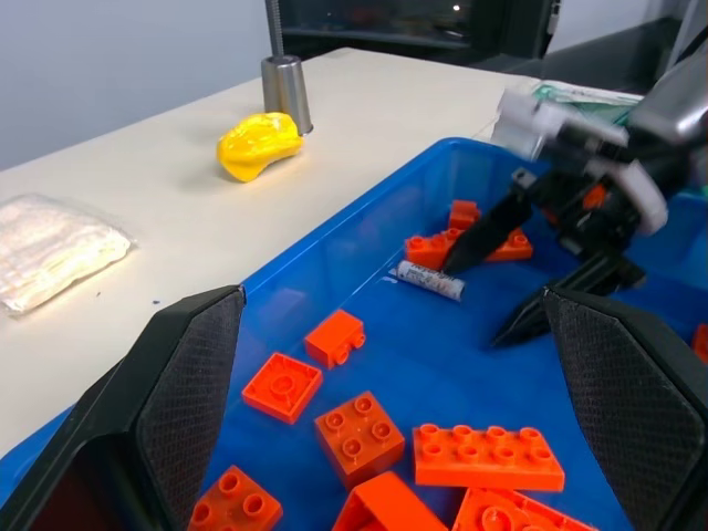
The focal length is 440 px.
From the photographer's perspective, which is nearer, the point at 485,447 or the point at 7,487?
the point at 7,487

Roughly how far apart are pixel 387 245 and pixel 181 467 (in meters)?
0.252

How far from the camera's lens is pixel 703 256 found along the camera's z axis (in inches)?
11.00

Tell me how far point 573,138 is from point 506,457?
14.9 cm

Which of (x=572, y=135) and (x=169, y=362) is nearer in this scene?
(x=169, y=362)

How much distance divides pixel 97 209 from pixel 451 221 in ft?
1.056

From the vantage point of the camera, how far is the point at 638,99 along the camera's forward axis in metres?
0.363

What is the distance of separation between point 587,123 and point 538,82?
1.772 ft

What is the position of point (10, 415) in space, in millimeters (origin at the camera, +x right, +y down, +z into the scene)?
(-188, 80, 234)

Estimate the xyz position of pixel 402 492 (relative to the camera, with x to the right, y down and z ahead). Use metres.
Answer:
(0.019, 0.087, 0.167)

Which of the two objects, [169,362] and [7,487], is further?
[7,487]

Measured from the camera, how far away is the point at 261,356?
0.770ft

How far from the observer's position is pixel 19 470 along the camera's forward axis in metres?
0.145

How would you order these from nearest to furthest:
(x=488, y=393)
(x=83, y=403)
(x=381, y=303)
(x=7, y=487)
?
(x=83, y=403) < (x=7, y=487) < (x=488, y=393) < (x=381, y=303)

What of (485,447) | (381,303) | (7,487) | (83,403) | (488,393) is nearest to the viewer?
(83,403)

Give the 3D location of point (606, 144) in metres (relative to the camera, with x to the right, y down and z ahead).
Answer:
(0.121, -0.060, 0.206)

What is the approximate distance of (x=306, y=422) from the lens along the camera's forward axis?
0.718ft

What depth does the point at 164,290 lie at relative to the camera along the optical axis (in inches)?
12.31

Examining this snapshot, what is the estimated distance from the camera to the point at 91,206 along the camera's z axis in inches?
16.03

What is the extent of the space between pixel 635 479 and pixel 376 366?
178 millimetres

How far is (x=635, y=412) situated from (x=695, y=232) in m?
0.277

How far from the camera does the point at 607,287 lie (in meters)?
0.234

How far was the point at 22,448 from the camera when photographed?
150 mm
